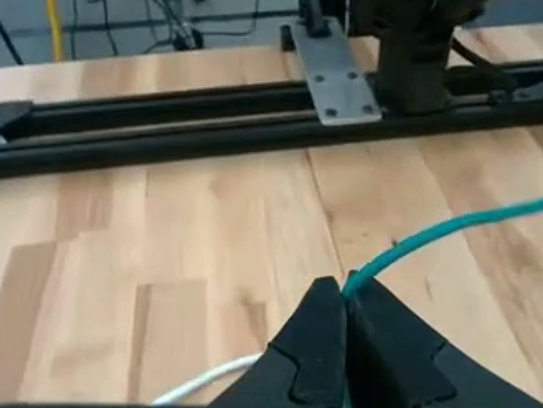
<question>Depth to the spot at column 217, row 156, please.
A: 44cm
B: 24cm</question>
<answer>A</answer>
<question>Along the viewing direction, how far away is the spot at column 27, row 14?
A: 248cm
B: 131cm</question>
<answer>A</answer>
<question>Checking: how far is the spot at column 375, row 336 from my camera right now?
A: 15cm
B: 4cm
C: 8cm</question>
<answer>C</answer>
